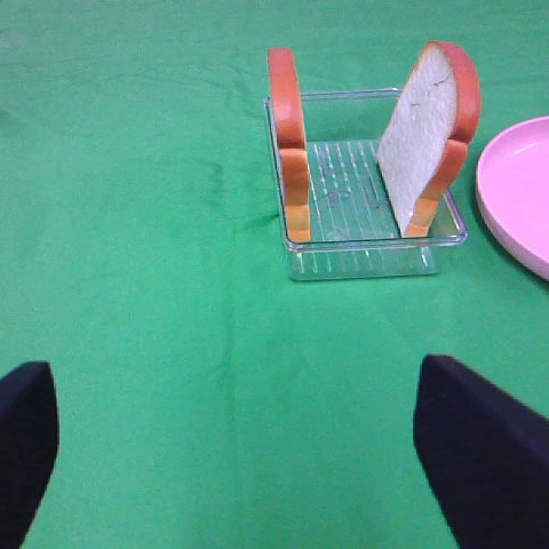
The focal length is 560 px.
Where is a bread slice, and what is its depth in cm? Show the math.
Location: (428, 134)
Edges: (394, 215), (465, 51)
Span in the image = sqrt((465 - 394)^2 + (215 - 51)^2) = 179 px
Physical span ≈ 13.8 cm
Depth = focal length * physical span / span in the image = 560 * 13.8 / 179 = 43.2 cm
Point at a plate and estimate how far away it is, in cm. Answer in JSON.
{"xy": [540, 168], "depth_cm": 51.4}
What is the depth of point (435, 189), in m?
0.430
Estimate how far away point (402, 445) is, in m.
0.360
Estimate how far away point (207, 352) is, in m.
0.405
